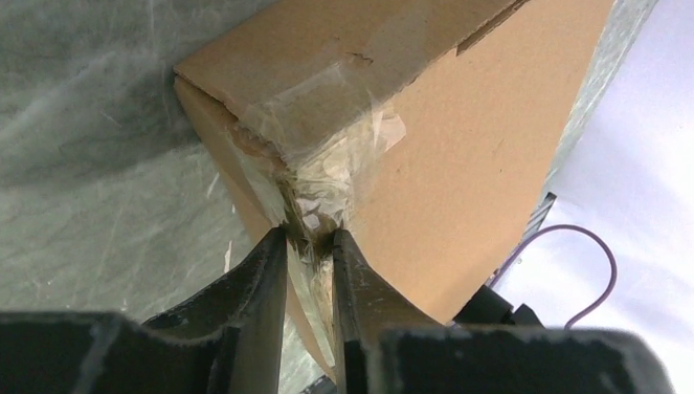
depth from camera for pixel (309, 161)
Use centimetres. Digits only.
11.0
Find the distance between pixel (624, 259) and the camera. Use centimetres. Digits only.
73.0
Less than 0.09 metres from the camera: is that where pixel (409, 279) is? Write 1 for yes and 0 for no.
0
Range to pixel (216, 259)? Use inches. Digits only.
8.1
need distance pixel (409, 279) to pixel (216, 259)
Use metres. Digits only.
0.089
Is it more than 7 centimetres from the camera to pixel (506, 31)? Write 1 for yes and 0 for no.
1
